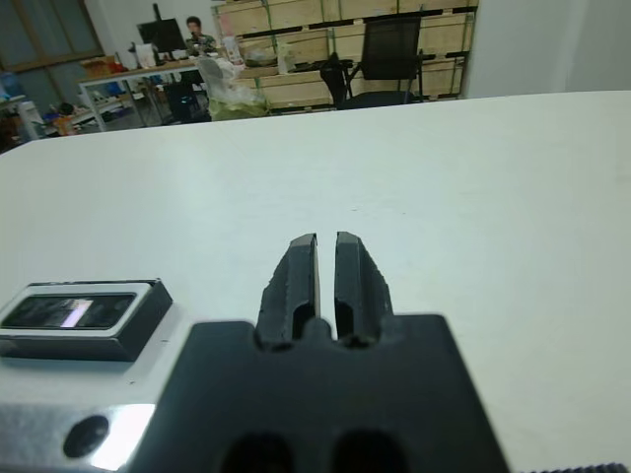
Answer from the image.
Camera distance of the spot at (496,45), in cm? Roughly 206.4 cm from the viewpoint.
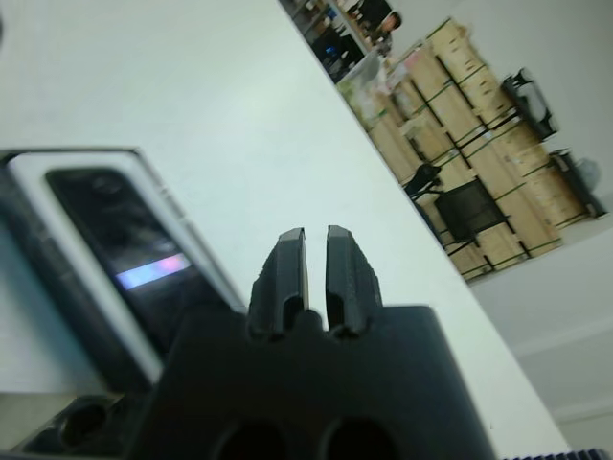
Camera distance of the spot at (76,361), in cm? Roughly 8.8 cm from the viewpoint.
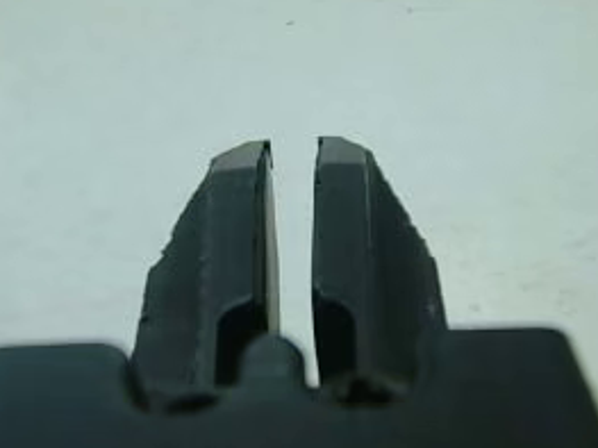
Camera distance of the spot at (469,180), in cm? Roughly 18.4 cm from the viewpoint.
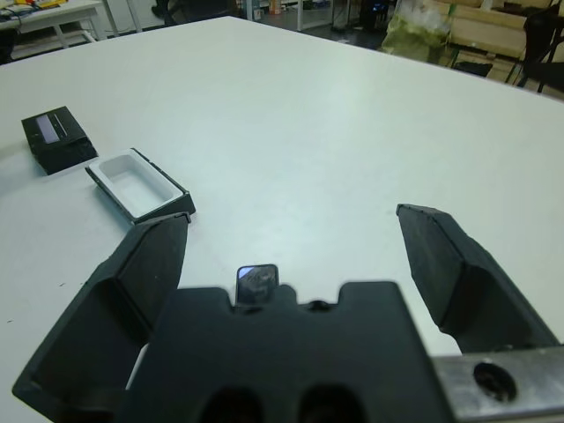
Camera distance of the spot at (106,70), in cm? Roughly 51.2 cm from the viewpoint.
